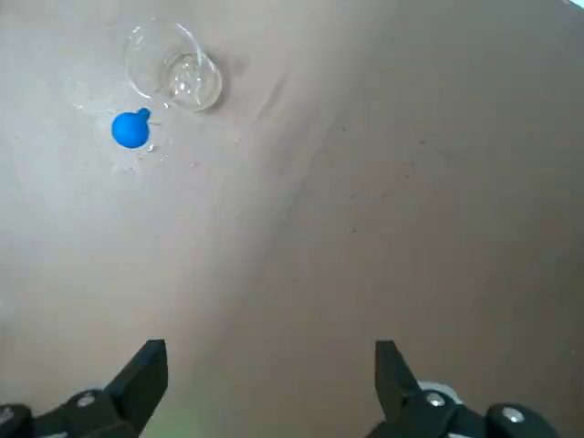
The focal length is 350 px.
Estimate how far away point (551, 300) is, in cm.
57.0
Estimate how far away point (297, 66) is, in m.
0.516
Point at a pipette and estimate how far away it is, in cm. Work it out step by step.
Location: (130, 130)
Endpoints: (130, 112), (130, 148)
Size in the image = 148 - 112 = 36 px
True size: about 3.4 cm
Depth = focal length * true size / size in the image = 350 * 3.4 / 36 = 33.1 cm
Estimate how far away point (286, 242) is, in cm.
56.0
